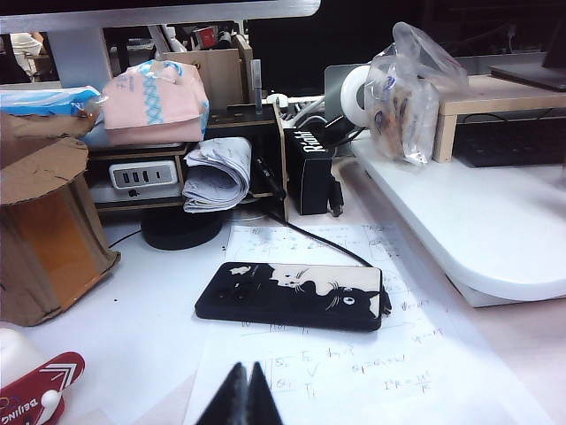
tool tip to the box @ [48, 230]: 333 mm
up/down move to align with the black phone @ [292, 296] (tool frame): Down 179 mm
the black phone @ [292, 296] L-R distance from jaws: Right 8 mm
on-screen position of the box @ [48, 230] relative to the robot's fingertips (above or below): Above
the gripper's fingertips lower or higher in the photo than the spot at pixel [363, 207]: Lower
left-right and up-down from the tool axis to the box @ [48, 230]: Left 208 mm, down 120 mm
